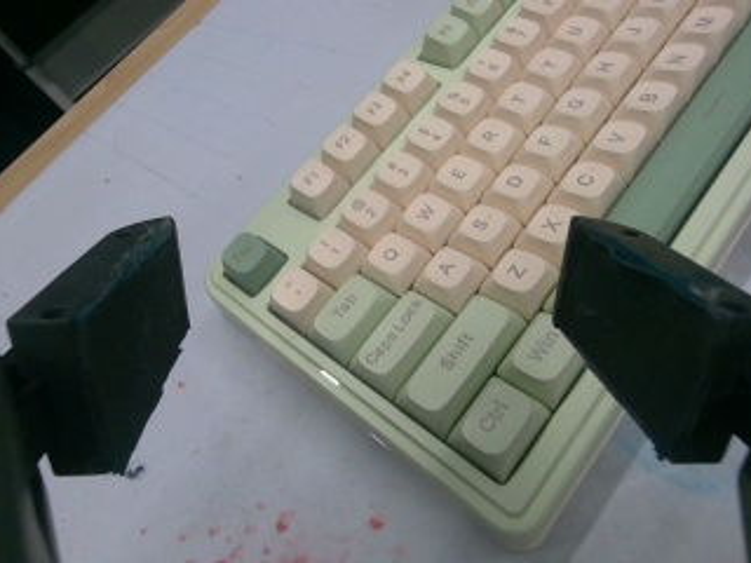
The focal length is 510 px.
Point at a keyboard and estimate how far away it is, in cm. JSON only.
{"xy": [623, 111], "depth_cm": 16.7}
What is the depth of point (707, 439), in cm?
7.4
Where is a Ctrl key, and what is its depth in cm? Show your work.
Pixel: (496, 432)
Opposite edges: (474, 462), (522, 395)
Size in pixels = sqrt((522 - 474)^2 + (462 - 395)^2) = 82 px
Physical size ≈ 2.1 cm
Distance = focal length * physical size / size in pixels = 510 * 2.1 / 82 = 13.1 cm
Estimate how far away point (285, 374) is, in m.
0.20
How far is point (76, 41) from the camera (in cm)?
142.8
